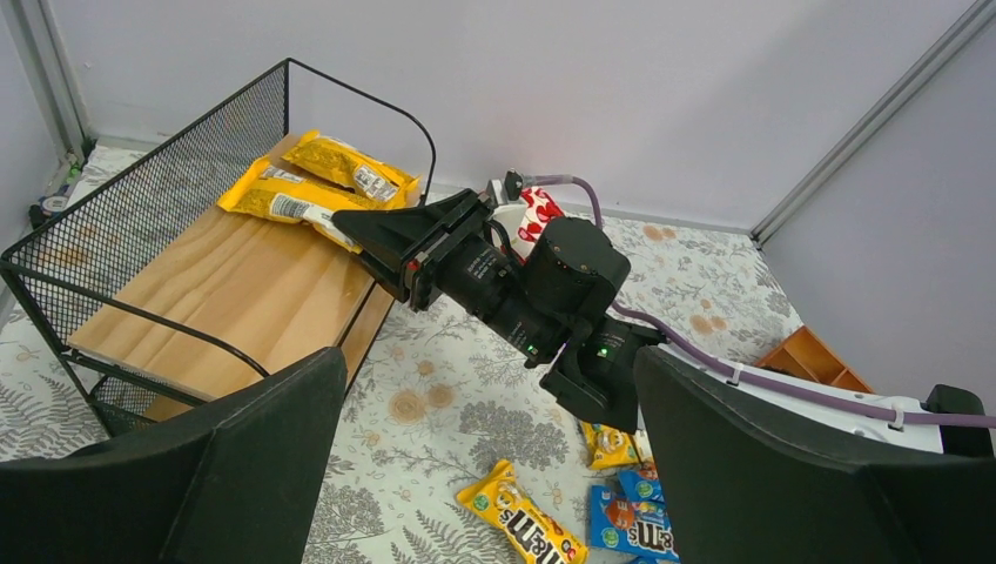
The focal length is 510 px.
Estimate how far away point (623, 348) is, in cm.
38.8
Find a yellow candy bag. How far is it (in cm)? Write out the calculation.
Location: (323, 155)
Edge pixels: (297, 143), (398, 192)
Apparent span = √((398 - 297)² + (192 - 143)²) = 112 px
Physical span ≈ 10.9 cm
Distance from the camera = focal length · physical span / apparent span = 510 · 10.9 / 112 = 49.6 cm
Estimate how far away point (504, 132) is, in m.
0.77
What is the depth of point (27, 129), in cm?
56.0
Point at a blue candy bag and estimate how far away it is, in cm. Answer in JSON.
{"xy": [631, 523], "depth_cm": 53.6}
